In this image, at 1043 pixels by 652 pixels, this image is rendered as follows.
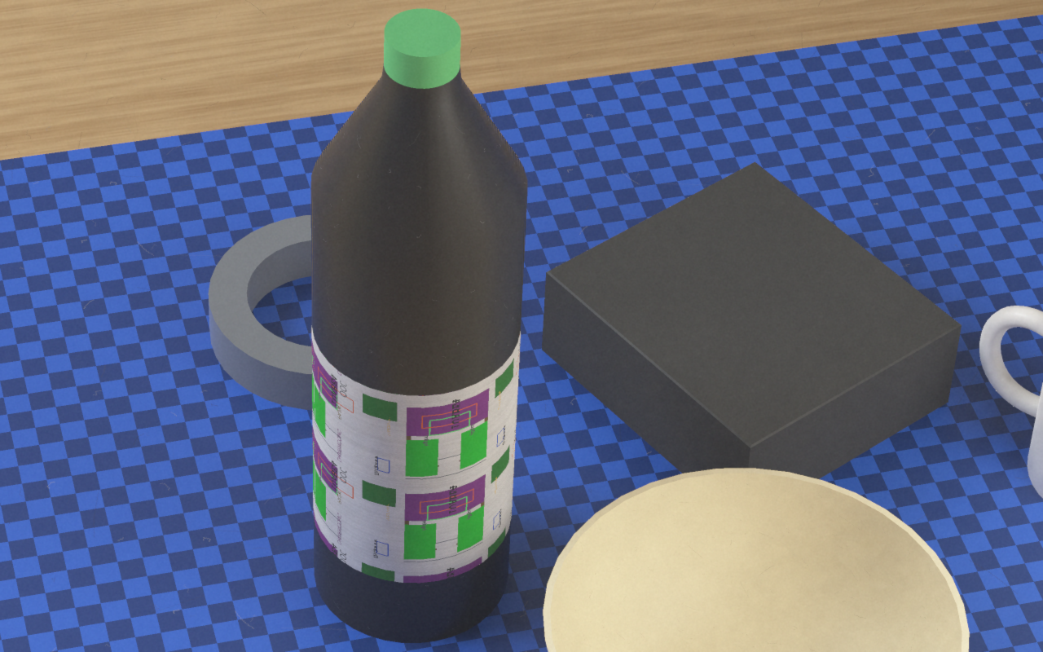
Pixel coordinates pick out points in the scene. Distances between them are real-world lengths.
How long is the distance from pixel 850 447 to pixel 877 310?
0.07 m

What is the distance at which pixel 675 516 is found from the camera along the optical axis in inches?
59.00

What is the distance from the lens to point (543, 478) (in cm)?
158.5

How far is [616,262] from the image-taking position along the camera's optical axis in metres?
1.62

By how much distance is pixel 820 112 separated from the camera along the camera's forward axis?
1783mm

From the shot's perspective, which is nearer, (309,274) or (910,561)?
(910,561)

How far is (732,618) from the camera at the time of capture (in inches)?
59.51

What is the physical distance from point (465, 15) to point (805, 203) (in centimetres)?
122.2

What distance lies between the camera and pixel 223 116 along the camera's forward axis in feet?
8.99

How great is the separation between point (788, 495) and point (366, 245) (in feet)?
0.83

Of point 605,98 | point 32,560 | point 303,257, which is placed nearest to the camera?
point 32,560

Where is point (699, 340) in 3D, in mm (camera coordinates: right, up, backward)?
(83, -7, -1580)

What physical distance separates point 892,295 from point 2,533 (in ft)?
1.41

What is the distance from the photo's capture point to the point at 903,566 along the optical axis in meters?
1.48

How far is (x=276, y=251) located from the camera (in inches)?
65.19

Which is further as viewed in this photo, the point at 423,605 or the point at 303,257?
the point at 303,257

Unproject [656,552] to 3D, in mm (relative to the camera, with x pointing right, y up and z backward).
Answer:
(59, -100, -1501)
